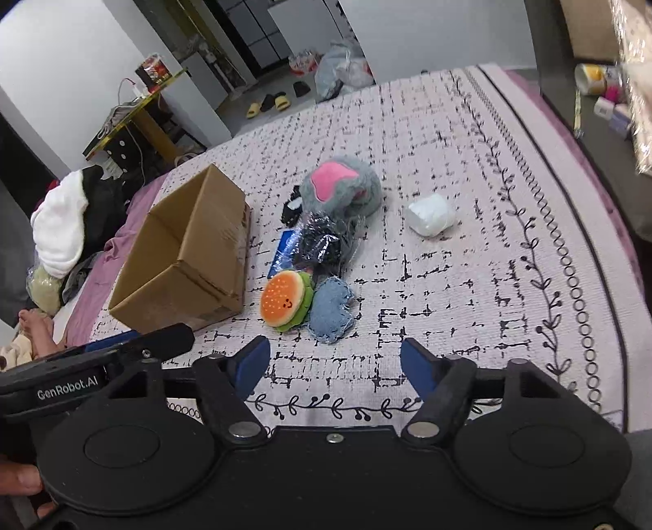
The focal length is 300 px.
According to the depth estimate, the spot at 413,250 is 0.294 m from the camera.
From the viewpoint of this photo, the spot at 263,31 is 2.376 m away.
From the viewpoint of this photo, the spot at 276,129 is 0.606 m away.
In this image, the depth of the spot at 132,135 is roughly 1.188 m.
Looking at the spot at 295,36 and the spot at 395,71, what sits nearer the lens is the spot at 395,71.
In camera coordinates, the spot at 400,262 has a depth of 0.296 m.
